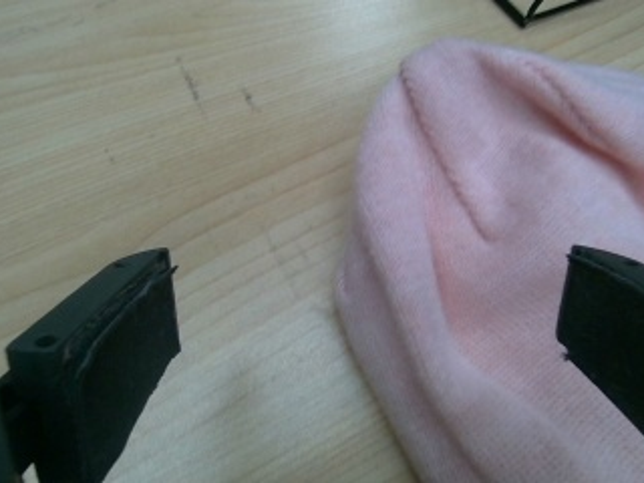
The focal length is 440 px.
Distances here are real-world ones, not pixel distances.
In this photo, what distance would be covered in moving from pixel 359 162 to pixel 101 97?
118 mm

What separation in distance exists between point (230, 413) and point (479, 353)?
3.28 inches

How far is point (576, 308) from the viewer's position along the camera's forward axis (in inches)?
3.54

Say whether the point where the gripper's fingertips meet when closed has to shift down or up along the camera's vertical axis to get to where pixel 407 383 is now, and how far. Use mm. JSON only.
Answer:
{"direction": "down", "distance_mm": 39}

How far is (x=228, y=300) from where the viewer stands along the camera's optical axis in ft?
0.50

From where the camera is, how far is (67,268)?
0.509 ft

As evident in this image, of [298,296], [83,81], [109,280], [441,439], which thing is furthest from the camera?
[83,81]

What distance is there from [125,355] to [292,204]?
104 millimetres

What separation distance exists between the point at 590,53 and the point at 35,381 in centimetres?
25.2

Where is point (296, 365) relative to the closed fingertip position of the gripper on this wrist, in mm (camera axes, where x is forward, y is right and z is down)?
(30, -18, 34)

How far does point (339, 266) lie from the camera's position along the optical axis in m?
0.16

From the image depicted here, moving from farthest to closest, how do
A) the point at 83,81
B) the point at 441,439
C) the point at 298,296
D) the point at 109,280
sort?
the point at 83,81 → the point at 298,296 → the point at 441,439 → the point at 109,280

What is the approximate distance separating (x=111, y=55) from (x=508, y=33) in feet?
0.63

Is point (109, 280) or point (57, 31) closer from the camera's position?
point (109, 280)

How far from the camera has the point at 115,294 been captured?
0.07 meters

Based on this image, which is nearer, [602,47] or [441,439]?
[441,439]

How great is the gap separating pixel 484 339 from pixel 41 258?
15.9 cm

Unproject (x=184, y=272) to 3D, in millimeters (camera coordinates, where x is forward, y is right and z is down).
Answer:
(156, -49, 11)

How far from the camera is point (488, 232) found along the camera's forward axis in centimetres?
16.2

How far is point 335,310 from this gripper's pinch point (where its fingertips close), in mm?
42

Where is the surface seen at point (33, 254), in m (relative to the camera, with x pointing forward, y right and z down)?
(0.157, -0.105, 0.005)

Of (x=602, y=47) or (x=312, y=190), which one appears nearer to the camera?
(x=312, y=190)

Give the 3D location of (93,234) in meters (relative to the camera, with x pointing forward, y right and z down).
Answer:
(0.161, -0.085, -0.003)

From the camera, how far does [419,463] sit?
0.13 metres

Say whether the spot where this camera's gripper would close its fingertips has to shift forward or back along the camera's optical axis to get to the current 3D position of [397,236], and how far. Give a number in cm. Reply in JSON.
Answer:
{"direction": "forward", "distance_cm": 4.4}

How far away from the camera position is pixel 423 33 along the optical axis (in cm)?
21.4

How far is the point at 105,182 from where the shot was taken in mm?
172
